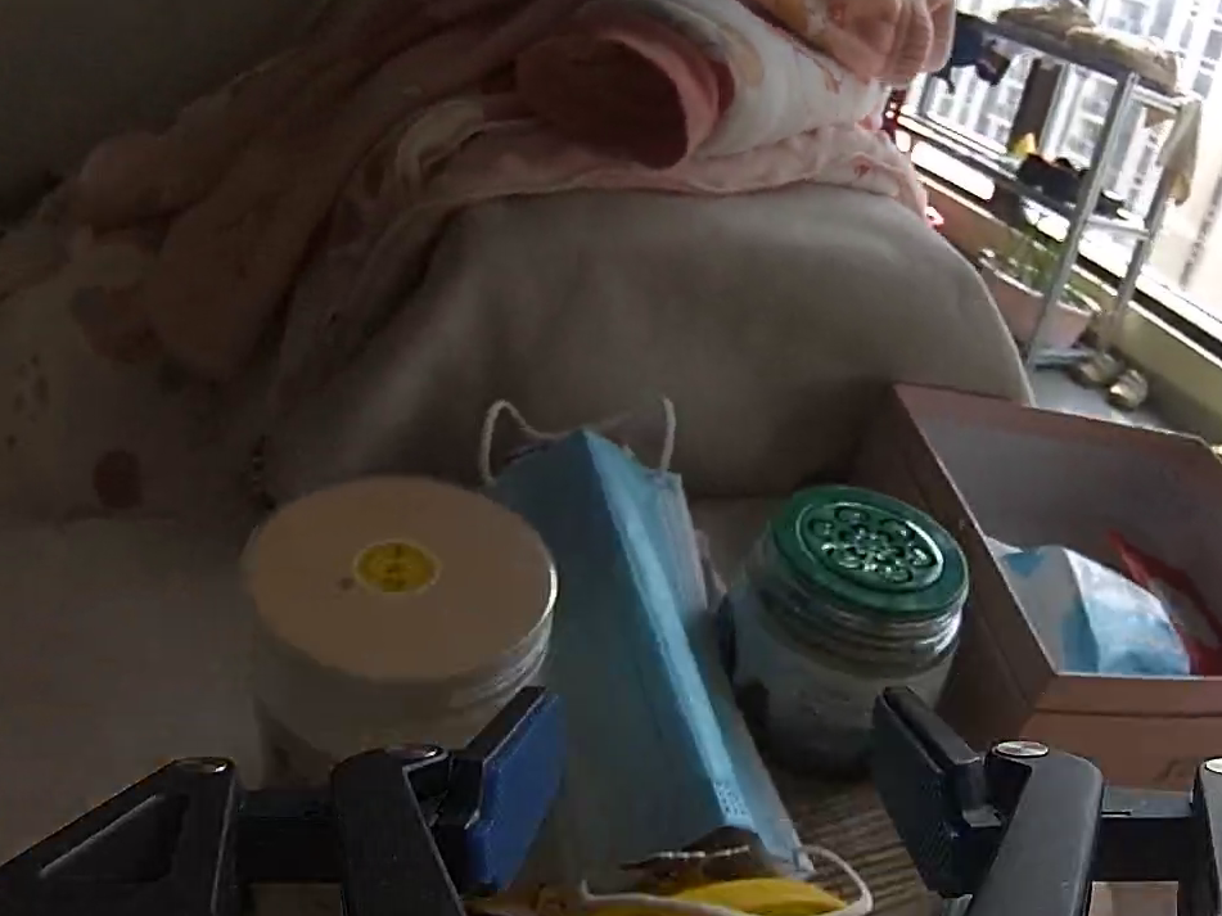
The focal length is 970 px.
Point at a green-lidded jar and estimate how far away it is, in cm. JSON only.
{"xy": [850, 598], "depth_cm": 26.4}
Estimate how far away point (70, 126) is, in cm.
66.1
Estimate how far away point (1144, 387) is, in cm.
213.6
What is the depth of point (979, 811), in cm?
9.7
